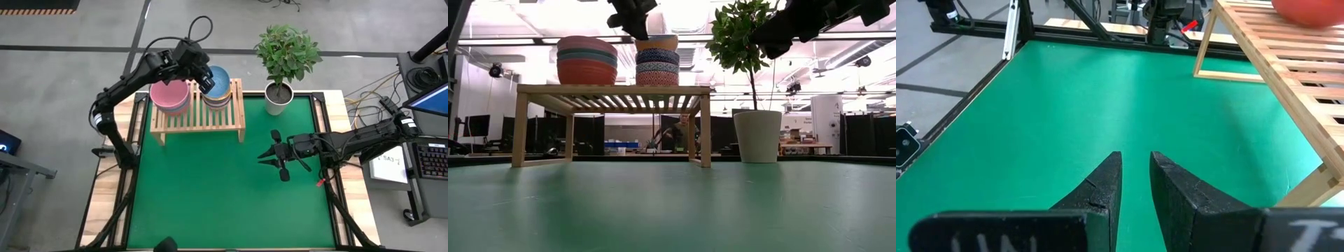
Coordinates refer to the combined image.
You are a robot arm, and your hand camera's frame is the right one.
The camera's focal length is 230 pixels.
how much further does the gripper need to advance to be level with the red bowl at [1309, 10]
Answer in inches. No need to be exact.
10 inches

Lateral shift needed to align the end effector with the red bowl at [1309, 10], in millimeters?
Right 257 millimeters

